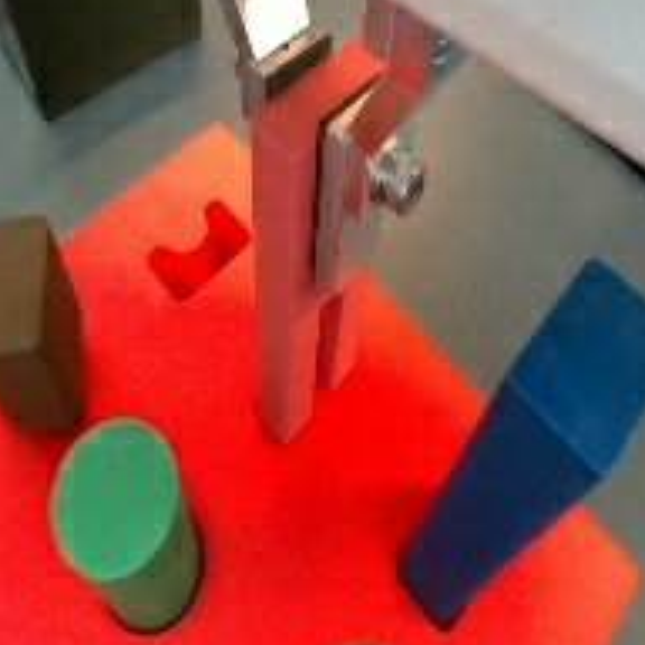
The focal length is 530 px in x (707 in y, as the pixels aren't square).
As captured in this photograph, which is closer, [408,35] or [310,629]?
[408,35]

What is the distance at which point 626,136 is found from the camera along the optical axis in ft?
0.22

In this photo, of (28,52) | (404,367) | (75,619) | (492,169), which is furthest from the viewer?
(492,169)

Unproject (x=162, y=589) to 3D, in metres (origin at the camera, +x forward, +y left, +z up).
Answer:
(0.143, 0.045, -0.056)

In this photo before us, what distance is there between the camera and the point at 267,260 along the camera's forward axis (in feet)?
0.47

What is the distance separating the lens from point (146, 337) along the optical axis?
0.21 meters

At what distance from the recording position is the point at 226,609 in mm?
169

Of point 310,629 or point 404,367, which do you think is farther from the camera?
point 404,367

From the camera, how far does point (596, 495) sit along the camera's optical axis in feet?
0.83

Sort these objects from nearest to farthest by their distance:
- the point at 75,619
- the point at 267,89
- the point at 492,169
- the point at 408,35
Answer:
the point at 408,35, the point at 267,89, the point at 75,619, the point at 492,169

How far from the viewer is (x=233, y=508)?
0.602ft

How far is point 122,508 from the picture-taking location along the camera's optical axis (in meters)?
0.13

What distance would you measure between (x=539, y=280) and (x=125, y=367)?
0.23 meters

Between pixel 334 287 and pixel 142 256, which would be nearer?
pixel 334 287

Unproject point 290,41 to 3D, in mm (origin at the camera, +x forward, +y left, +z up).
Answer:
(130, 8, 52)

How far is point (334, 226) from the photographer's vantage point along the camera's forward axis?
0.414ft

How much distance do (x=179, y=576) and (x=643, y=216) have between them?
0.32 meters

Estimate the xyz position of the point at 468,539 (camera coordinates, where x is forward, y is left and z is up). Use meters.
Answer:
(0.134, -0.037, -0.041)

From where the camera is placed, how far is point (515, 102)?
1.215 ft

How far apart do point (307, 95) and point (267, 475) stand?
105mm

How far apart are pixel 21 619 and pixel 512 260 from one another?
0.27 m

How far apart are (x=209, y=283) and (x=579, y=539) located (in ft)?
0.52

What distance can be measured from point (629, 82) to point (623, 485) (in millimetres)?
235
